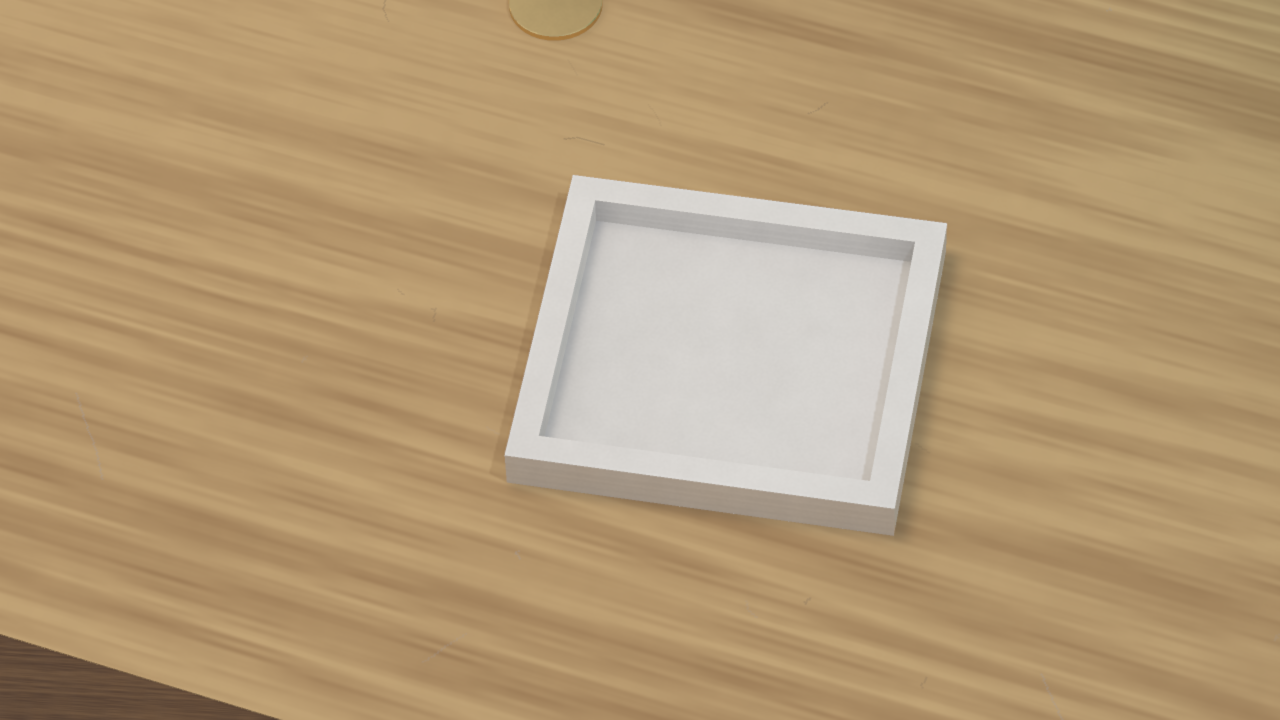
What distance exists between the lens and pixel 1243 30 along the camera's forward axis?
47.24 inches

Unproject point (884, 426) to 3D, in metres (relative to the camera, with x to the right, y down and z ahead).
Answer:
(0.057, 0.015, 1.117)

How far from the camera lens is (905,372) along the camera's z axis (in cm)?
112.6

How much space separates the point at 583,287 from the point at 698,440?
53 millimetres

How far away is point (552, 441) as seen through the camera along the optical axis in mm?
1117

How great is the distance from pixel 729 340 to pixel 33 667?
102.9 centimetres

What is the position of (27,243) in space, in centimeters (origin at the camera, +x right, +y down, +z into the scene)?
(-14.9, -2.8, 116.9)

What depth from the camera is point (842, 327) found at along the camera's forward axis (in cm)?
114.5

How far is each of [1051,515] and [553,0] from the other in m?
0.20

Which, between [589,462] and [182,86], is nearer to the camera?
[589,462]

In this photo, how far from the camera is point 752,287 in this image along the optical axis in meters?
1.15

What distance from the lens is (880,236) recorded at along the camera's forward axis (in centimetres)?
115.0

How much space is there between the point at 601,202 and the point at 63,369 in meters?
0.14

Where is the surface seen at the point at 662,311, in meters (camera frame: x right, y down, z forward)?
(0.005, -0.012, 1.149)

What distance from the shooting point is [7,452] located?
113.3 cm

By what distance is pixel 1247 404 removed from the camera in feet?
3.71

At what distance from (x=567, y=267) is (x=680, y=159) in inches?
1.99

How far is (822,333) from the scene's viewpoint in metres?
1.14
